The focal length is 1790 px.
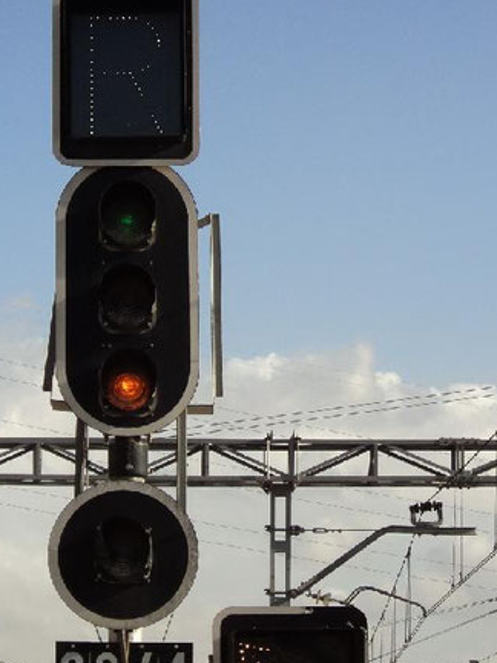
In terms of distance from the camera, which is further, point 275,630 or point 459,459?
point 459,459

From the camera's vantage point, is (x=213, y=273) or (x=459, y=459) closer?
(x=213, y=273)

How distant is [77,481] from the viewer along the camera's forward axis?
18.5ft

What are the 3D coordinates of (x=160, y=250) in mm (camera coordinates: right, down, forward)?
(-265, -242, 5386)

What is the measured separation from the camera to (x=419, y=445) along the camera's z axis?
93.3 feet

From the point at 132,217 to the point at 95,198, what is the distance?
4.9 inches

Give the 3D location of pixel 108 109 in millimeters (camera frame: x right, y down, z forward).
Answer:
(-422, -666, 5397)

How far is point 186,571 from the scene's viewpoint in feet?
17.2

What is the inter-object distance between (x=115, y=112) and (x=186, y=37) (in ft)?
1.01

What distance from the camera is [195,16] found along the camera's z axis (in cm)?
543

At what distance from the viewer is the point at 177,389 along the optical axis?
5314mm

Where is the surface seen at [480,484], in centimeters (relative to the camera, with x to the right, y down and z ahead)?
(367, 241, 2829)

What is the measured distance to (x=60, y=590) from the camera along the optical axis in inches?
206

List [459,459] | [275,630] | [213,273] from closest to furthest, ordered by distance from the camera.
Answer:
[275,630] < [213,273] < [459,459]

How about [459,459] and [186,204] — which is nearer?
[186,204]

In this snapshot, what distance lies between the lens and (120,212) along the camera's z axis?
5.39 m

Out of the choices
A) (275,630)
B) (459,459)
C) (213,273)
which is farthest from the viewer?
(459,459)

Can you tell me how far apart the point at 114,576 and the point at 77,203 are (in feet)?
3.69

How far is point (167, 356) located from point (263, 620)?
0.91m

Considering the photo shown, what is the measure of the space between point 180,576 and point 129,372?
0.62 metres

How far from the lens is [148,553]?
525 cm

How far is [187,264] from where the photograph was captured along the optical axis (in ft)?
17.6

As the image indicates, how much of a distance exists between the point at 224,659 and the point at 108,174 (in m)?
1.52
